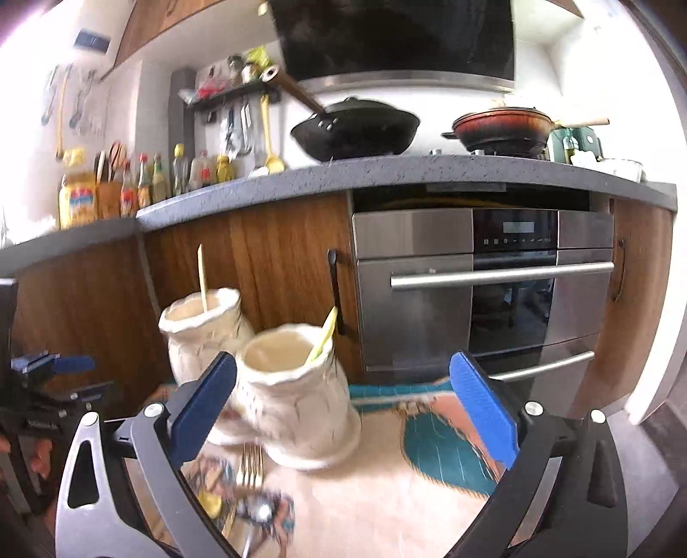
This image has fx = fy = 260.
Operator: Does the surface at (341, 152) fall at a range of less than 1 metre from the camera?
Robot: yes
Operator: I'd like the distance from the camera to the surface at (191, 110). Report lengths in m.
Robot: 0.845 metres
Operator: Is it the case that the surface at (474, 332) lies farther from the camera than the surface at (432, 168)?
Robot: yes
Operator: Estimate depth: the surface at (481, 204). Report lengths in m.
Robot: 0.441 metres
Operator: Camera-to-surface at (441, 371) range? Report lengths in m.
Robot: 0.477 metres
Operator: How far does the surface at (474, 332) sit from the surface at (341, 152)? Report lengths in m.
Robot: 0.507 metres
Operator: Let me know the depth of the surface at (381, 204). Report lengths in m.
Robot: 0.428 metres
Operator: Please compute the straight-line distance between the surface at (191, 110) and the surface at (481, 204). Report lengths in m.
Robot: 1.173 metres
